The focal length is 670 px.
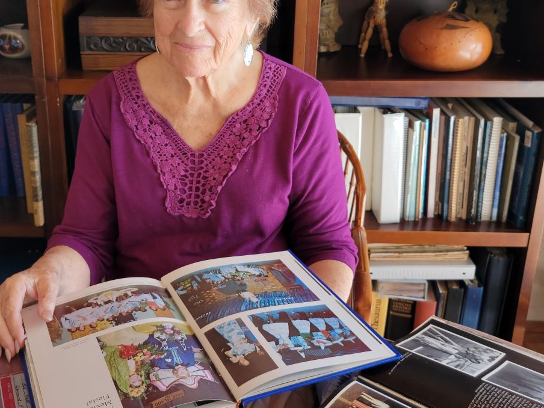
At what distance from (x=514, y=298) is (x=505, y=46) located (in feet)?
2.29

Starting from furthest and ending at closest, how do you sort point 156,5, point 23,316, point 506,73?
point 506,73, point 156,5, point 23,316

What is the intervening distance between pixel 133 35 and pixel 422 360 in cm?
103

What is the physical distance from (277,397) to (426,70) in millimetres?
1011

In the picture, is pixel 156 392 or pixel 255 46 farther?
pixel 255 46

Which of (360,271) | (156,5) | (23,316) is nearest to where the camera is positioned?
(23,316)

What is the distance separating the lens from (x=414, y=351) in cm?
95

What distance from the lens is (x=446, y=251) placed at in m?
1.87

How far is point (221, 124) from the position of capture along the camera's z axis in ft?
4.31

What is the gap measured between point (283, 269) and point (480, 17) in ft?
3.73

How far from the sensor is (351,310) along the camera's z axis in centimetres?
98

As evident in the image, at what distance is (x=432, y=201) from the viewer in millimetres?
1820

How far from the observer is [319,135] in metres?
1.31

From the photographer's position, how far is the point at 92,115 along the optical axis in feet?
4.29

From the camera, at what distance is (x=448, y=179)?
5.88 feet

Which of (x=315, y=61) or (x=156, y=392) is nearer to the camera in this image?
(x=156, y=392)

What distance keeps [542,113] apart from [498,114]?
0.11 meters

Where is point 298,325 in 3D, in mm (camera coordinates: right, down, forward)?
(33, 162, 914)

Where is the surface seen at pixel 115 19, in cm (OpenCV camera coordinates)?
(-37, -44, 154)

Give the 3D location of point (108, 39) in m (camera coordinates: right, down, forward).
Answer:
(-0.40, -0.40, 1.56)

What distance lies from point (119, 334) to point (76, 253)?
421 millimetres

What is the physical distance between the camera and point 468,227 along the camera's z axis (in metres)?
1.80

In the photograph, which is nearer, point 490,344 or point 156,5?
point 490,344
